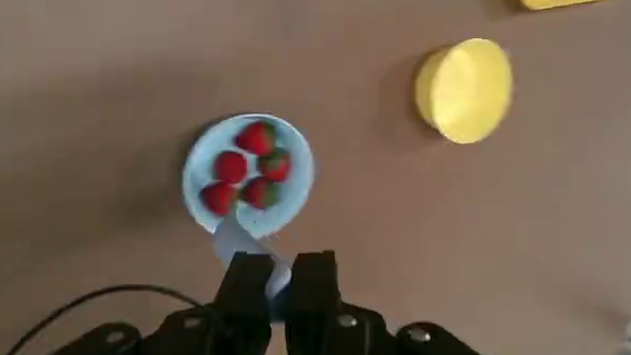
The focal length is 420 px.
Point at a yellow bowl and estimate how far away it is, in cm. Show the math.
Position in the image: (464, 84)
Edge pixels: (419, 109), (511, 76)
Apparent size = sqrt((511 - 419)^2 + (109 - 76)^2) = 98 px
Real size ≈ 11.8 cm
Depth = focal length * real size / apparent size = 420 * 11.8 / 98 = 50.6 cm
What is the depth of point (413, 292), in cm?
57.5
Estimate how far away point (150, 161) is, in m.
0.380
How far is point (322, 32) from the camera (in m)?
0.425
